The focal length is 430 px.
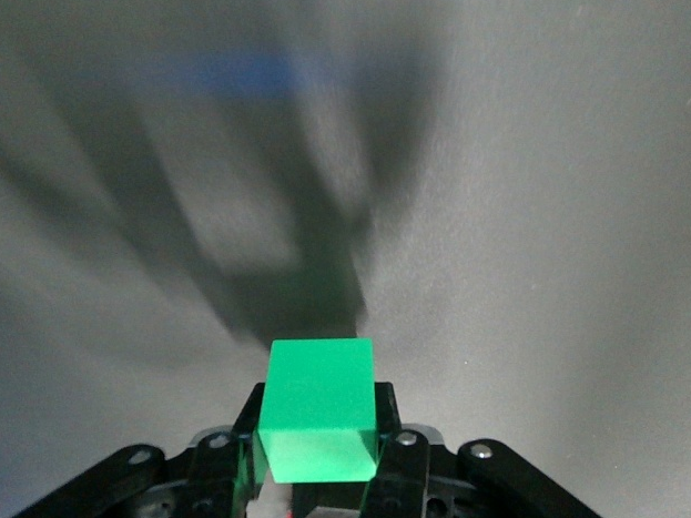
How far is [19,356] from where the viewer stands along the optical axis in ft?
0.55

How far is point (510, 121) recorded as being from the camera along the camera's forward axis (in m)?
0.12

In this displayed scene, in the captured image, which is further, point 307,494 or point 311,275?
point 307,494

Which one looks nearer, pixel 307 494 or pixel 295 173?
pixel 295 173

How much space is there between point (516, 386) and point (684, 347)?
0.252ft

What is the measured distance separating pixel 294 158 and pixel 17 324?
0.12 meters

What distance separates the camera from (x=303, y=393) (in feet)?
0.45

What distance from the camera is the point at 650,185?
0.13 m

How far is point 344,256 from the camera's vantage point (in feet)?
0.48

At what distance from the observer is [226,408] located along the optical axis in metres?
0.20

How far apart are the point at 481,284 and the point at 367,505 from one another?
95 mm

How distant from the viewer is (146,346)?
0.17 meters

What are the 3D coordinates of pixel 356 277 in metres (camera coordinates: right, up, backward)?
(0.004, -0.007, -0.152)

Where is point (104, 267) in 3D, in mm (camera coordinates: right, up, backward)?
(-79, -3, -142)

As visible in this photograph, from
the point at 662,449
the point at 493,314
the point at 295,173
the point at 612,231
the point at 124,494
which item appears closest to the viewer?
the point at 124,494

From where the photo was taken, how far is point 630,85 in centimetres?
11.3

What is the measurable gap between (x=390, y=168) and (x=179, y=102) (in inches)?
2.31
